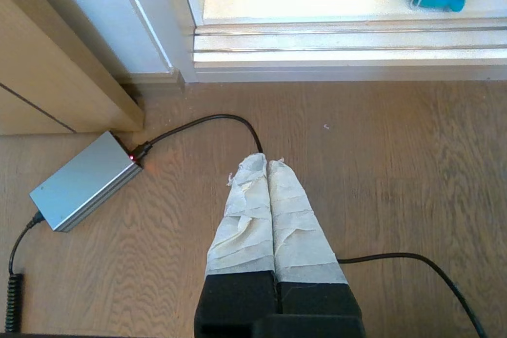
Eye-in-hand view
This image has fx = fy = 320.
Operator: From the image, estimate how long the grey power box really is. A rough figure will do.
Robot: Approximately 22 centimetres
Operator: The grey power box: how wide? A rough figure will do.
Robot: Approximately 11 centimetres
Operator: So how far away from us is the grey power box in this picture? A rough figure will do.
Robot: Approximately 67 centimetres
